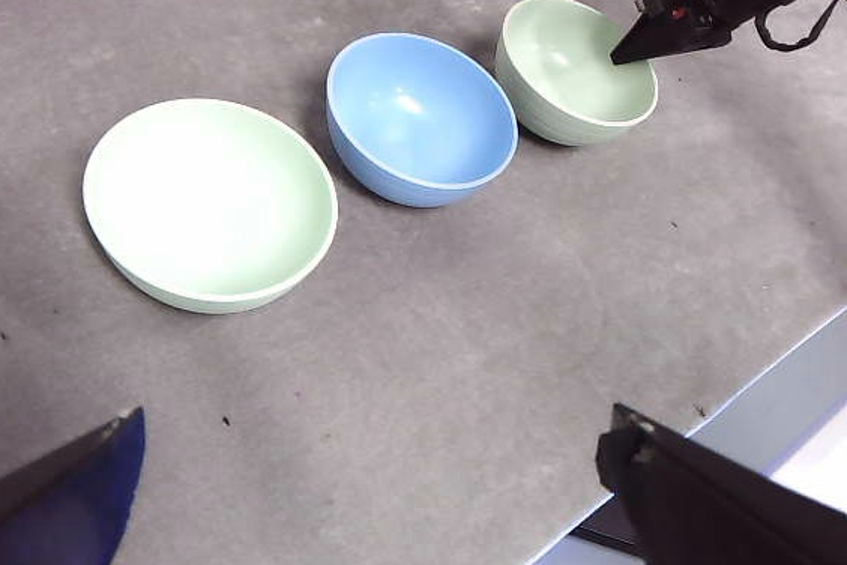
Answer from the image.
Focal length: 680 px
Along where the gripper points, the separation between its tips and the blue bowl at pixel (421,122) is 16 inches.
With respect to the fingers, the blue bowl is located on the right.
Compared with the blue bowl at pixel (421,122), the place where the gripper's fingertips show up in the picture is lower.
